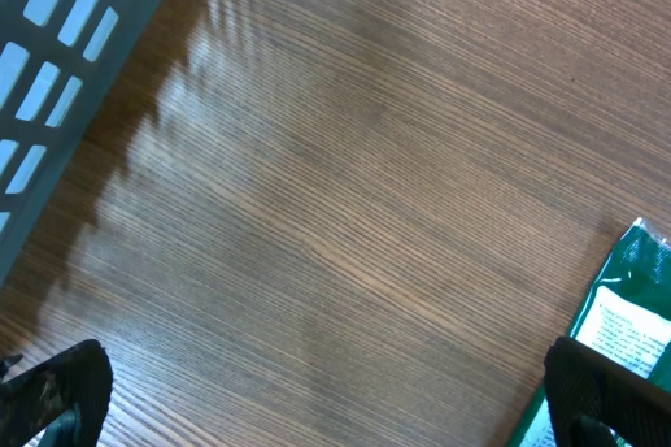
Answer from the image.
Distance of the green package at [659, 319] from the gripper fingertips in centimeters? about 25.5 centimetres
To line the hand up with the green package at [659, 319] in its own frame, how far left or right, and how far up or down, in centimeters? right by 19.9 centimetres / down by 9.5 centimetres
